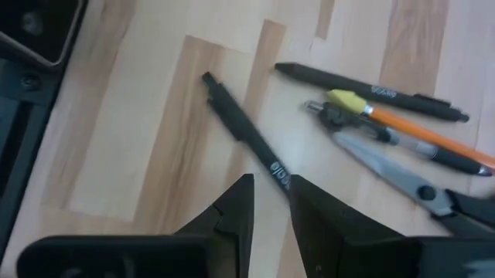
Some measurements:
If this image were projected onto a thin translucent screen, which side of the separate black pen at (420, 103) would the orange pencil at (344, 97) seem to be on, right or left, to someone standing behind the screen? Right.
Suppose someone exchanges the positions of the scissors at (456, 208) and the dark pen at (336, 118); where would the scissors at (456, 208) sit relative to the dark pen at (336, 118) in the photo, left or right? Left.
From the camera's angle, does the scissors at (456, 208) head right if it's pushed away from the dark pen at (336, 118)? Yes.
Would the NumPy slice img[:, :img.shape[1] // 2] include the separate black pen at (420, 103)? No.
A card covers exactly one half of the image, right or left. Which half must it be if the orange pencil at (344, 97) is hidden? Right.
